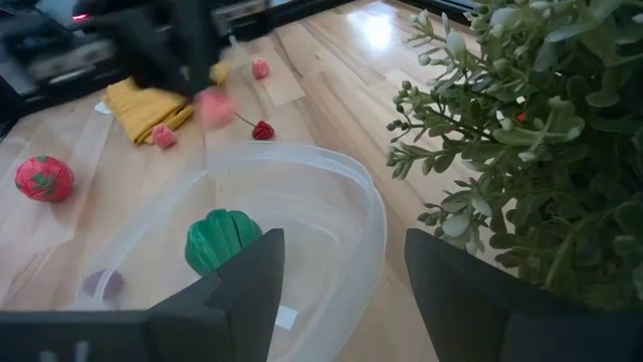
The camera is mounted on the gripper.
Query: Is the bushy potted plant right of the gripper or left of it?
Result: right
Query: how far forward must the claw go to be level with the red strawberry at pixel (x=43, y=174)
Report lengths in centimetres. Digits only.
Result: 22.0
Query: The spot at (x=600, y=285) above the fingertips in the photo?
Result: no
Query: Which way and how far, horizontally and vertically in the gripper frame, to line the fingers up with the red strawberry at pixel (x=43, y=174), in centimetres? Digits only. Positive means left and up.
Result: (29.6, -5.3)
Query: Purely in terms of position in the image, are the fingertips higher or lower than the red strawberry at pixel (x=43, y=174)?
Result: lower
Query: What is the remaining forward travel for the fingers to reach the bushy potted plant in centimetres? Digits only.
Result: 0.8
